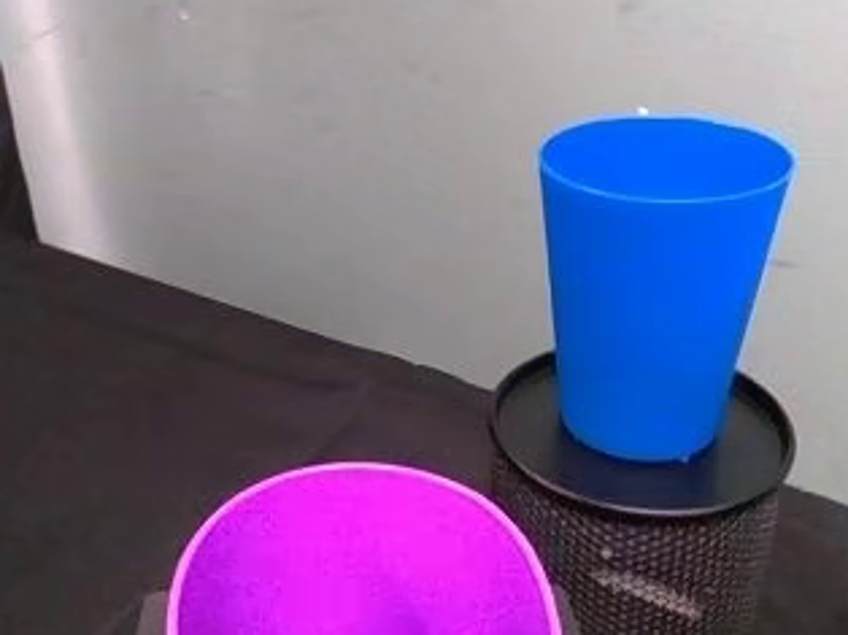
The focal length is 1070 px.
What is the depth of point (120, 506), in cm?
44.0
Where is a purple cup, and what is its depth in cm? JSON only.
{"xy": [363, 614], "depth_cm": 16.5}
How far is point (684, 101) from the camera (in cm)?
68.3
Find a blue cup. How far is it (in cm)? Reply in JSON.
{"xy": [663, 206], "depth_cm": 24.9}
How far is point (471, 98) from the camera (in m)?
0.777
